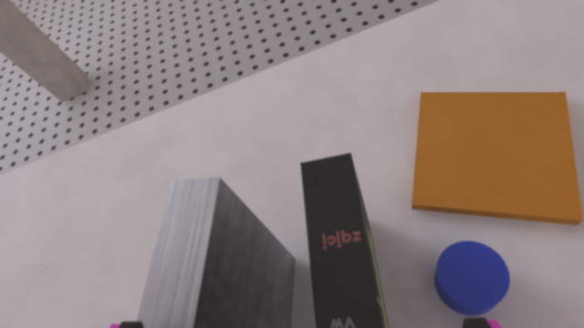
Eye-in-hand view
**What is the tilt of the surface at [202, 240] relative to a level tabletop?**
0 deg.

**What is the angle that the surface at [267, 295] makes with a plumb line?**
0 deg.

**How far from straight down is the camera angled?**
34 deg.

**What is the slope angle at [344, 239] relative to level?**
0 deg.

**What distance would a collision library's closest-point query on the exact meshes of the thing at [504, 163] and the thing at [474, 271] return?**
2.6 cm.

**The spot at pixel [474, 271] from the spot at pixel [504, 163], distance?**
8.4 cm.

